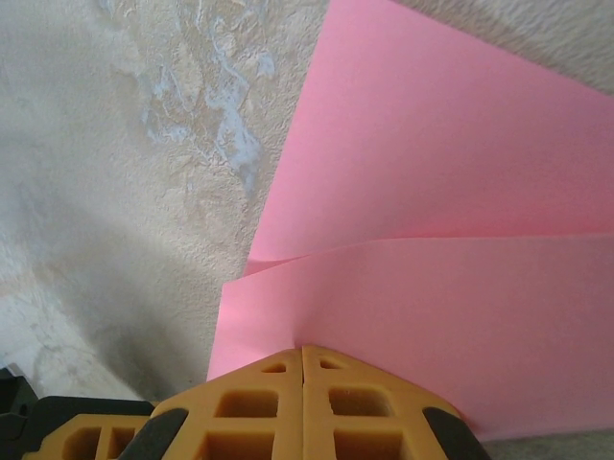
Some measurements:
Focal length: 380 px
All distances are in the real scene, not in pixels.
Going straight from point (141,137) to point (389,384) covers 3in.
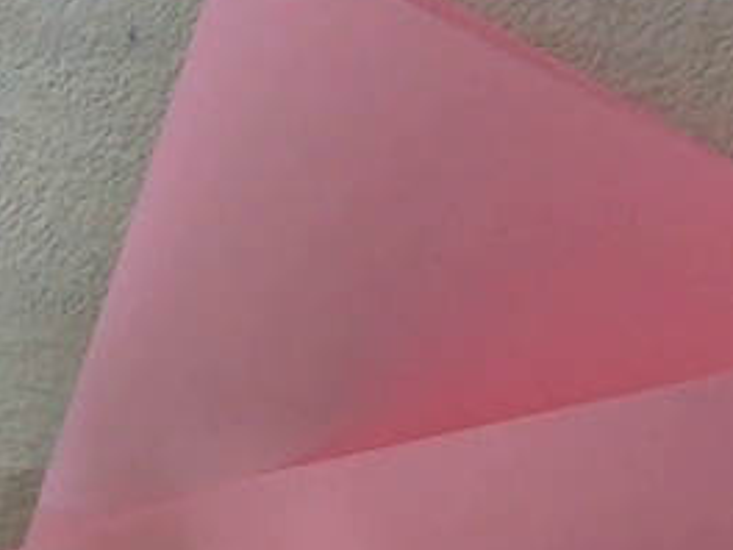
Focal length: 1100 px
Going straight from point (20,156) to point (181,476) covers 1in.
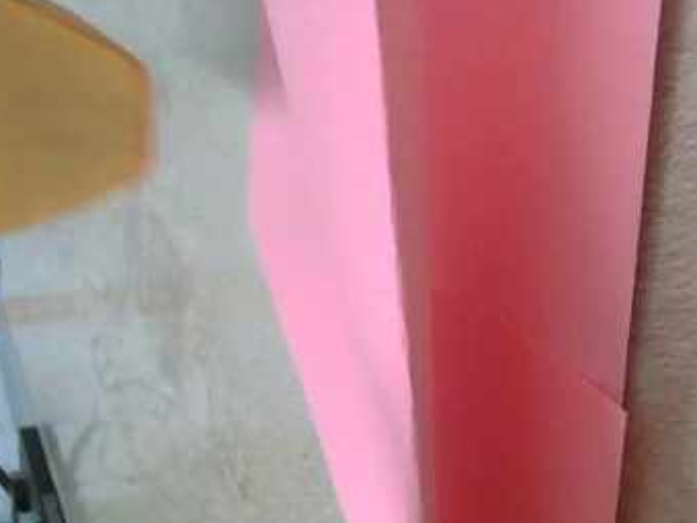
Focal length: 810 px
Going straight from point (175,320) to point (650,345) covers 6in.
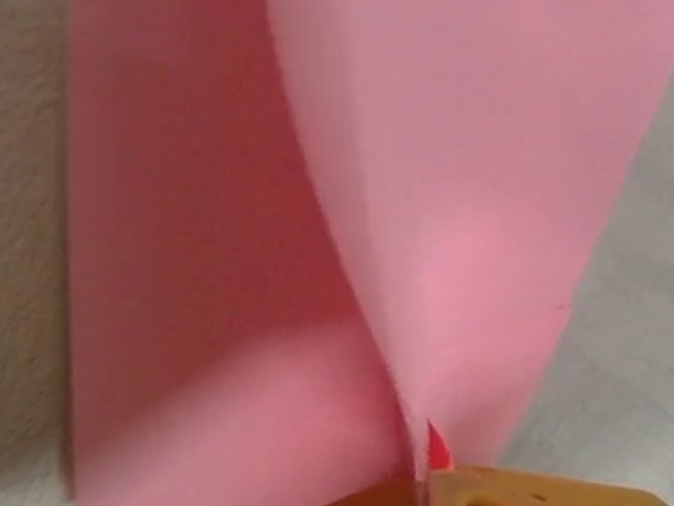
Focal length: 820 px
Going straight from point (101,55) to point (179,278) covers 1in.
